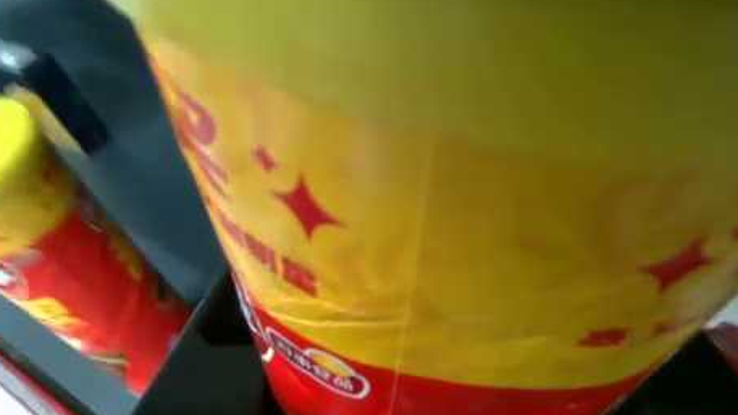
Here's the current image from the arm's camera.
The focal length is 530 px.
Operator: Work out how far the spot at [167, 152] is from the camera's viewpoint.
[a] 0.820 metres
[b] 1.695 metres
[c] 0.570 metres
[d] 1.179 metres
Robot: c
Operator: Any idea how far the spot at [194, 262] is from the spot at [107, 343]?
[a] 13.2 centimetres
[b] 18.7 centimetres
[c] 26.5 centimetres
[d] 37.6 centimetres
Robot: a
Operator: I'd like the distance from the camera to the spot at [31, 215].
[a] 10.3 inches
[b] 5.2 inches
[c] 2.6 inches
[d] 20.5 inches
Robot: a
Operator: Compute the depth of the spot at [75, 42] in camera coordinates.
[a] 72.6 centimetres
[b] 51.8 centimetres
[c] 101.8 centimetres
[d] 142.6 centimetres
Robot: a
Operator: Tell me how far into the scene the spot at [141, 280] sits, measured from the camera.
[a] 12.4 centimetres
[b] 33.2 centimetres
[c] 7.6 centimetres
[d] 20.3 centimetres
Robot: b
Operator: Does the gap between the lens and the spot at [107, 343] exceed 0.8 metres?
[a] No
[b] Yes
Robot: a
